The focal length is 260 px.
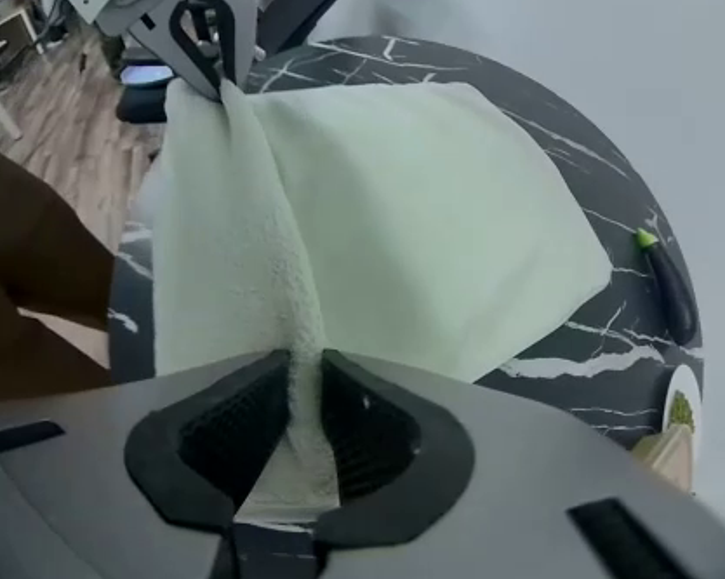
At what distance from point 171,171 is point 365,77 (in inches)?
10.50

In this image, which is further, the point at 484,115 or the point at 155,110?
the point at 155,110

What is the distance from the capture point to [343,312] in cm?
15.9

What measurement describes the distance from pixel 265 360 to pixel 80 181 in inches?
58.49

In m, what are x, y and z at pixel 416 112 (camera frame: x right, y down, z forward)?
(0.066, -0.184, 0.243)

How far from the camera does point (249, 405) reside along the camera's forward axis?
82mm

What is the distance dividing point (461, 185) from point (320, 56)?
0.880 feet

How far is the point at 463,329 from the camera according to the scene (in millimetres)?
174

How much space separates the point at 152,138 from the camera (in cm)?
87.8

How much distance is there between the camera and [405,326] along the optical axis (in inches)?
6.55

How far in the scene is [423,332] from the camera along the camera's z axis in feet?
0.546

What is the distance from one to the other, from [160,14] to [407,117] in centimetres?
24.0

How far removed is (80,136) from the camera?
2.512 ft

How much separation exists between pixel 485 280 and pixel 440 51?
0.438m

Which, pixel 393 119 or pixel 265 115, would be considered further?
pixel 393 119

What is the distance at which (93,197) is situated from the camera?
0.720 m

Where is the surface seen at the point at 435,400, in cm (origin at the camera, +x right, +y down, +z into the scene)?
(2.2, 3.3, 7.8)

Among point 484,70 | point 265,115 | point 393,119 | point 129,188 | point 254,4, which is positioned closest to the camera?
point 254,4

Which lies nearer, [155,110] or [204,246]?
[204,246]

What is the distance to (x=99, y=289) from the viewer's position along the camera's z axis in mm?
304

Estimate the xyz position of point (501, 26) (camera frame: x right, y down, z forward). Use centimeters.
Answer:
(39.6, -60.9, 43.3)

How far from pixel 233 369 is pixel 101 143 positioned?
1648mm

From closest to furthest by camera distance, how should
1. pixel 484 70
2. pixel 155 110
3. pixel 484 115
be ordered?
pixel 484 115
pixel 484 70
pixel 155 110
